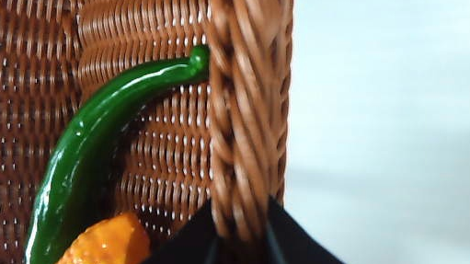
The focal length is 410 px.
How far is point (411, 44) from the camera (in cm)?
29.2
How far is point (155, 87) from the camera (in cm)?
18.7
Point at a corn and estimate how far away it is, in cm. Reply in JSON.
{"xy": [105, 250], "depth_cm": 17.7}
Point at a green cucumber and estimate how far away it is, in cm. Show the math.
Location: (85, 149)
Endpoints: (24, 251), (168, 60)
Size in pixels = √((168 − 24)² + (251 − 60)²) = 239 px
Real size ≈ 11.3 cm
Distance = focal length × real size / size in pixels = 410 × 11.3 / 239 = 19.4 cm
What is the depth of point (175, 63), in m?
0.181
